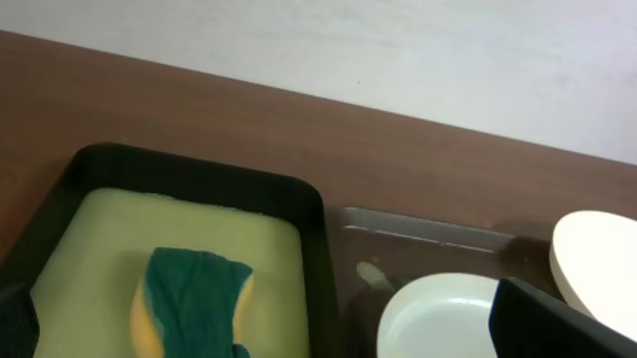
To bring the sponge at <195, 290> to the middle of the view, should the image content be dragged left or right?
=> right
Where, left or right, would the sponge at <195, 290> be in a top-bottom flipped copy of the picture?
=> left
